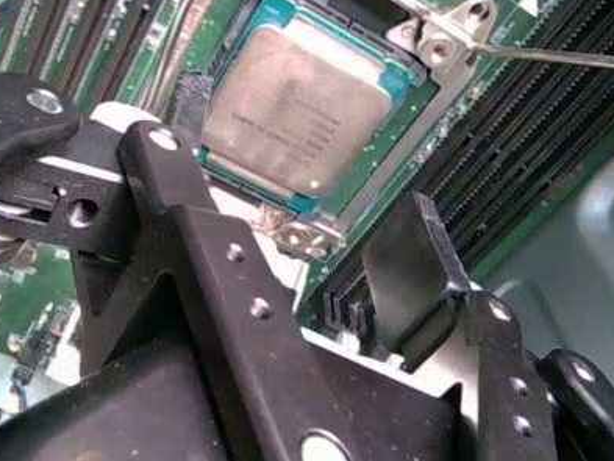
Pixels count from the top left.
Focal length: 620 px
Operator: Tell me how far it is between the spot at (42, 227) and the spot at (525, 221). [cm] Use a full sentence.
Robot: The actual distance between the spot at (42, 227) and the spot at (525, 221) is close to 15.2 centimeters.
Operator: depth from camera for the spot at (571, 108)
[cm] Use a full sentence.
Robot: The distance from the camera to the spot at (571, 108) is 17.6 centimeters.
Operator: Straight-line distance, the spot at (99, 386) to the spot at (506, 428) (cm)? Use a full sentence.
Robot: The Euclidean distance from the spot at (99, 386) to the spot at (506, 428) measures 5.4 centimeters.
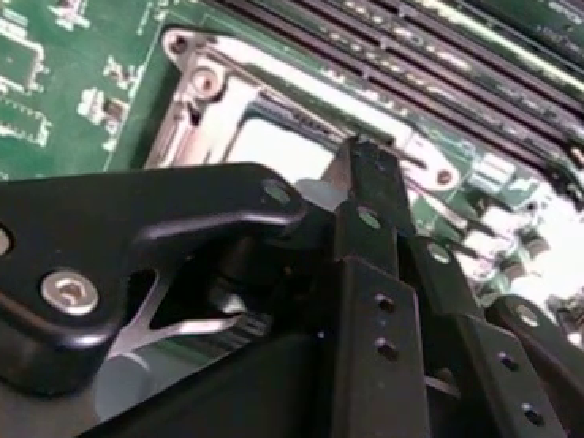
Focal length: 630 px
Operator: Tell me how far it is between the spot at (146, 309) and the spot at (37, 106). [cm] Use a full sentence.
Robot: The actual distance between the spot at (146, 309) and the spot at (37, 106) is close to 12.8 centimeters.
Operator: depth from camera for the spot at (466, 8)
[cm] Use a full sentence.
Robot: The distance from the camera to the spot at (466, 8) is 15.6 centimeters.
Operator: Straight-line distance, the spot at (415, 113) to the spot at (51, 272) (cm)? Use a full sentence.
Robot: The Euclidean distance from the spot at (415, 113) to the spot at (51, 272) measures 13.9 centimeters.
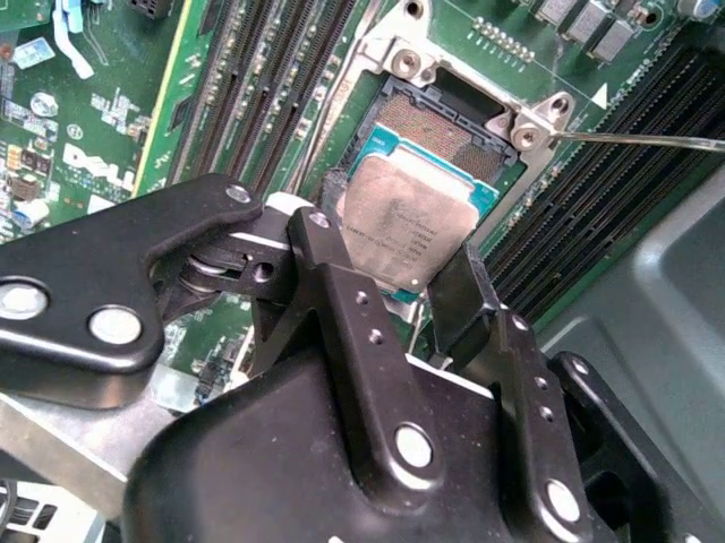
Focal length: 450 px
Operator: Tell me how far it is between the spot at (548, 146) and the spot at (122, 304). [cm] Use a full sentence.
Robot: The actual distance between the spot at (548, 146) and the spot at (122, 304) is close to 13.6 centimeters.
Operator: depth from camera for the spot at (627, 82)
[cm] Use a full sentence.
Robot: The distance from the camera to the spot at (627, 82) is 13.9 centimeters.
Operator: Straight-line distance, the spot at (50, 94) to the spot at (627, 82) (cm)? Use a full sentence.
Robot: The Euclidean distance from the spot at (50, 94) to the spot at (627, 82) measures 18.5 centimeters.
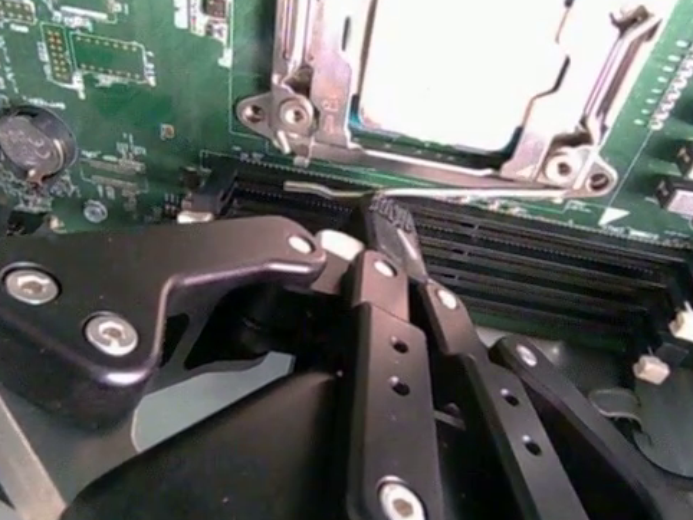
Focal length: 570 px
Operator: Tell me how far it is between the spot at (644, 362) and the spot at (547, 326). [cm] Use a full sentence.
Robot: The actual distance between the spot at (644, 362) and the spot at (547, 326) is close to 3.0 centimeters.
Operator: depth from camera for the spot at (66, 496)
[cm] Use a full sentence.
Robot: The distance from the camera to the spot at (66, 496) is 6.3 centimeters.
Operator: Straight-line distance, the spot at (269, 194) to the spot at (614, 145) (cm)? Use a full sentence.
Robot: The Euclidean distance from the spot at (269, 194) to the spot at (614, 145) measures 9.3 centimeters.
